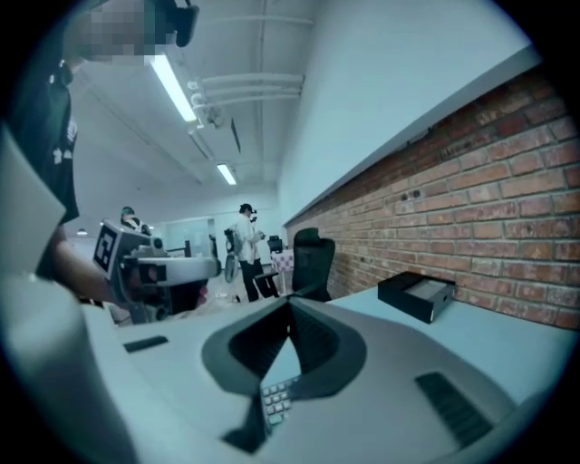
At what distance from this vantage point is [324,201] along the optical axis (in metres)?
1.420

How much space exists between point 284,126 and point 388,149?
2309mm

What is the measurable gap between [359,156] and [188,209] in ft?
17.047

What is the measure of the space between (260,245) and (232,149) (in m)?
2.929

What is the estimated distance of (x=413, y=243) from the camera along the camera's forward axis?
1.623 ft

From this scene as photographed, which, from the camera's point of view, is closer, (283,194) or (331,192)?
(331,192)

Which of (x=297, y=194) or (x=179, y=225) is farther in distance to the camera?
(x=179, y=225)

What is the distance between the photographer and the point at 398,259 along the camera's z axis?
589mm

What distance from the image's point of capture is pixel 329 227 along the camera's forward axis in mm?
1385

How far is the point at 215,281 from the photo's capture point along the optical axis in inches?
130.95

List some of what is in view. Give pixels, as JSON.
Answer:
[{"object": "dark rectangular calculator", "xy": [275, 401]}]

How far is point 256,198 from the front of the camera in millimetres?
4371

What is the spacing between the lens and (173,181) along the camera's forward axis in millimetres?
3901

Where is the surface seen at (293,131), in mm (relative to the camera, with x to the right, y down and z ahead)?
(48, -1473, 1749)

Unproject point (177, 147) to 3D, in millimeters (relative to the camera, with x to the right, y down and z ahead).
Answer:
(-2520, -1878, 2222)

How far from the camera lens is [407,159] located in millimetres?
458

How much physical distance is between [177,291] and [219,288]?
132.93 inches

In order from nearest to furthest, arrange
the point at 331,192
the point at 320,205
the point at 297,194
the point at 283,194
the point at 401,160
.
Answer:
the point at 401,160, the point at 331,192, the point at 320,205, the point at 297,194, the point at 283,194
